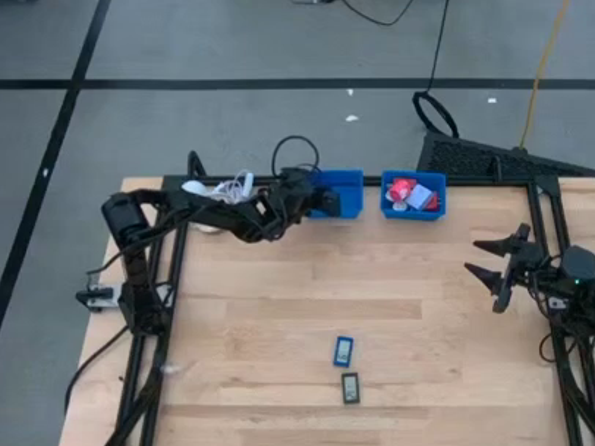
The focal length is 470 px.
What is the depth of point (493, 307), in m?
0.875
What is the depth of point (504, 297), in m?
0.854
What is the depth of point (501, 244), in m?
0.916
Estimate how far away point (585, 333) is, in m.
0.936
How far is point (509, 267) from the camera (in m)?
0.909
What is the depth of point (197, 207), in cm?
77.4
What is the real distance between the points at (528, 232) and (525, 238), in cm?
1.7
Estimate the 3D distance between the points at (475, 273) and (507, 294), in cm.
8.1
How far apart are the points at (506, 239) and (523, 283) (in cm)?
9.1
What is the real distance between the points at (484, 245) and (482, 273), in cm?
6.6
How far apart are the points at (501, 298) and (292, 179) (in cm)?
45.7
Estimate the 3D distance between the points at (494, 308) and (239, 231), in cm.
50.5
